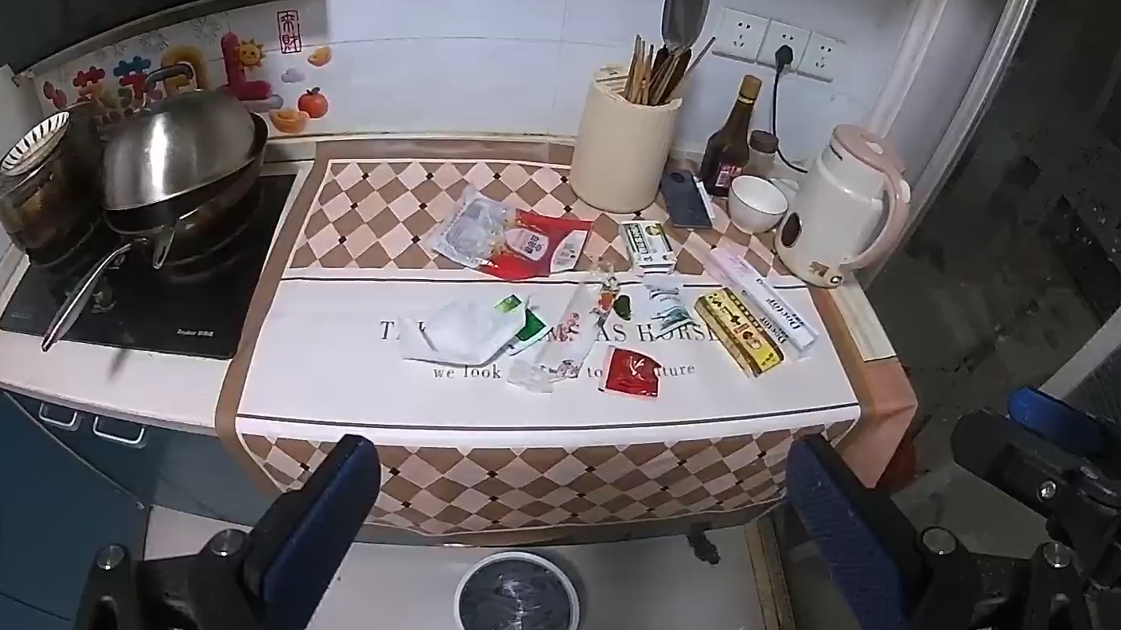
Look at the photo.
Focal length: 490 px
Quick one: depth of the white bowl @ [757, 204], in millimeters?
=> 821 mm
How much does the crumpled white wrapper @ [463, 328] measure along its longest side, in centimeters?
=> 15.7 cm
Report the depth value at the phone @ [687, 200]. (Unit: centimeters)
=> 85.5 cm
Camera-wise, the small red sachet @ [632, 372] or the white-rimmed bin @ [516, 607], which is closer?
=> the small red sachet
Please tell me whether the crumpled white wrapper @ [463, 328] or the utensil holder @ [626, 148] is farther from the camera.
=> the utensil holder
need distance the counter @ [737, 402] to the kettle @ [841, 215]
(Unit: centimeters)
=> 33.2 cm
